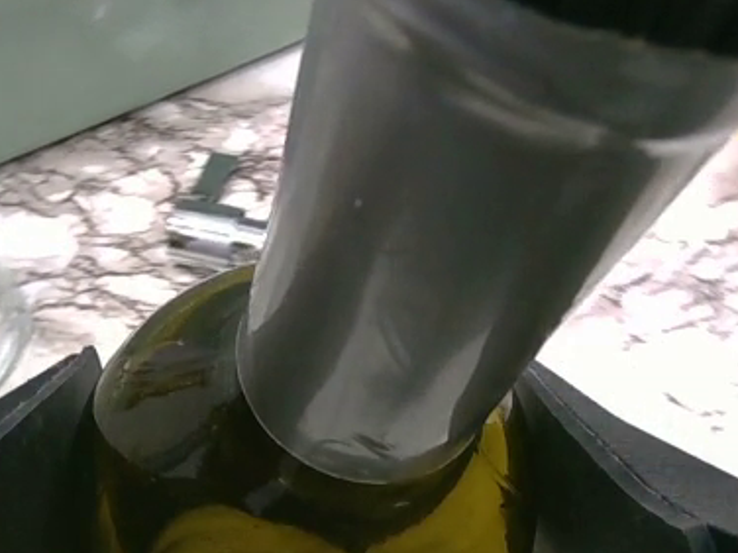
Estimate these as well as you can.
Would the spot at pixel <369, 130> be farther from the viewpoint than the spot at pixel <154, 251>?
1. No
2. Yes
1
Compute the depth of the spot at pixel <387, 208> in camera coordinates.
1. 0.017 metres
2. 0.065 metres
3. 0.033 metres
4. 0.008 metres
2
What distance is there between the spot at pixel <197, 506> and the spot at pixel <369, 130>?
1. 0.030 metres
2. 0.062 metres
2
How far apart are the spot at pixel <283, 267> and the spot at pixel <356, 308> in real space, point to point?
0.010 metres
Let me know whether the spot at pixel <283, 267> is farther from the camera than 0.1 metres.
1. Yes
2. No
2
